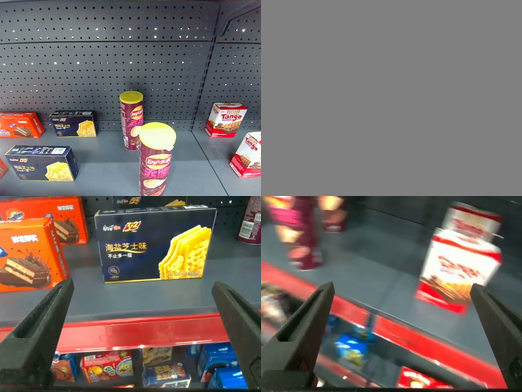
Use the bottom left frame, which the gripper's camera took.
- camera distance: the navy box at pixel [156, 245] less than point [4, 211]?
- Yes
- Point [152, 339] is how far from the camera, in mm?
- 241 millimetres
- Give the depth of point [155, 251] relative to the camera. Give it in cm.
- 26 centimetres
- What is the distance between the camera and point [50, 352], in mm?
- 87 millimetres
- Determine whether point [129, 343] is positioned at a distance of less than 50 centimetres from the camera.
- Yes
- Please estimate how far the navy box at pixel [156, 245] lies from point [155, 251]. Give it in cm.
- 1 centimetre
